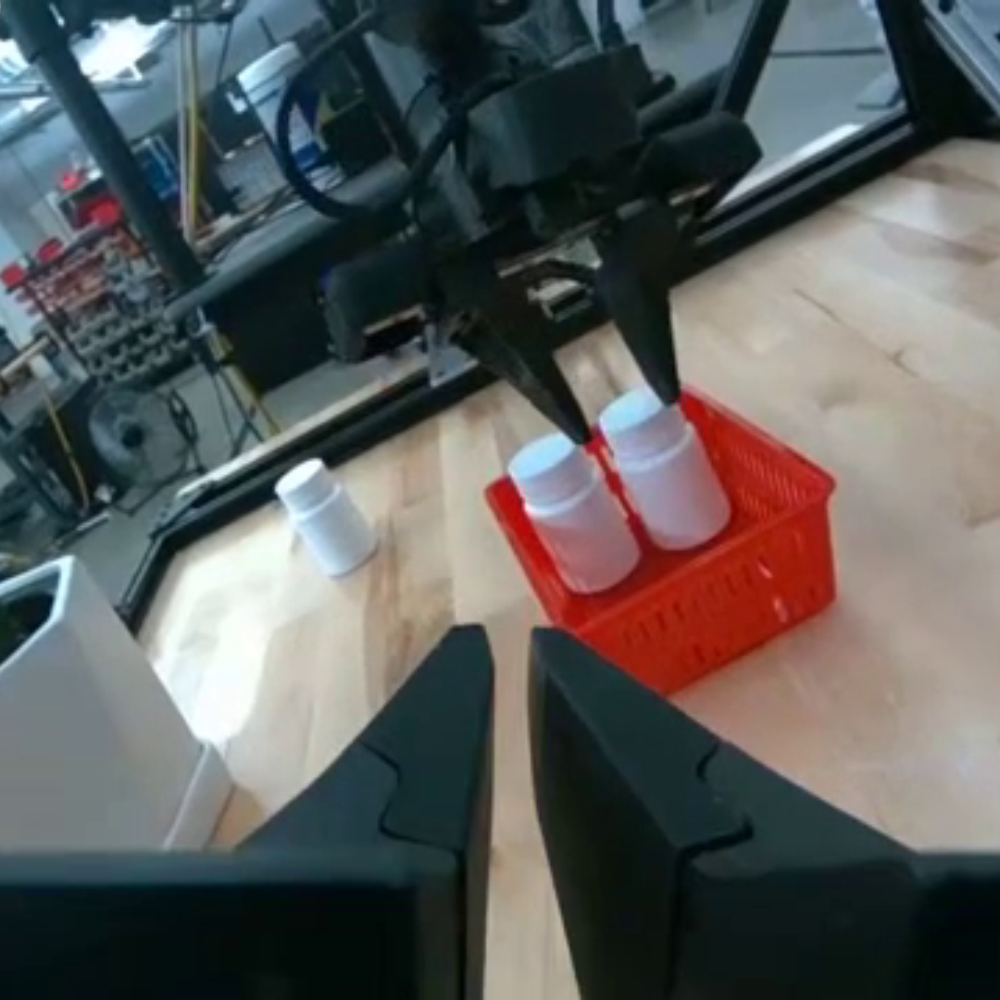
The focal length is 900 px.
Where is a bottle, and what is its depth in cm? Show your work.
Position in the image: (576, 518)
Edge pixels: (536, 440), (613, 584)
Size in the image = √((613 - 536)² + (584 - 440)²) = 163 px
Physical size ≈ 7.5 cm
Distance = focal length × physical size / size in the image = 900 × 7.5 / 163 = 41.4 cm
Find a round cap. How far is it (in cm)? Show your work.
Position in the image: (551, 470)
Edge pixels: (516, 487), (583, 453)
Size in the image = √((583 - 516)² + (487 - 453)²) = 75 px
Physical size ≈ 3.3 cm
Distance = focal length × physical size / size in the image = 900 × 3.3 / 75 = 39.6 cm
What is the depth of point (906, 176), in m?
0.697
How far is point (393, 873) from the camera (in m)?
0.035
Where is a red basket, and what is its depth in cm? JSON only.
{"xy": [706, 601], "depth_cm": 34.7}
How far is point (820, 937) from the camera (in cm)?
4.2
